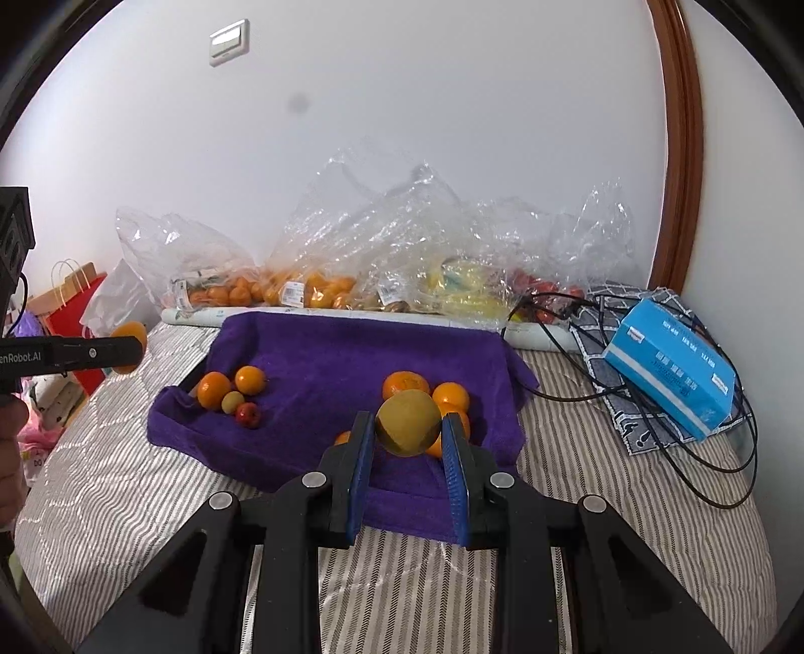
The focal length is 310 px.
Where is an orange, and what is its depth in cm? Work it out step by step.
Pixel: (403, 380)
Edges: (382, 387), (426, 381)
Size in pixels = √((426 − 382)² + (387 − 381)²) = 44 px
Real size ≈ 4.0 cm
Depth = focal length × real size ÷ size in pixels = 310 × 4.0 ÷ 44 = 28.2 cm
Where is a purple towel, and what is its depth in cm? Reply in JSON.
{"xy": [325, 369], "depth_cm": 33.9}
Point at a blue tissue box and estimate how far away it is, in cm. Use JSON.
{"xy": [660, 355], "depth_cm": 22.3}
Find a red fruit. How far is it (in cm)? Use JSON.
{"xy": [246, 414], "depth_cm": 26.0}
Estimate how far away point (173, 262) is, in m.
0.37
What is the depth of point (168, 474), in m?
0.22
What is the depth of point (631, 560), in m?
0.04
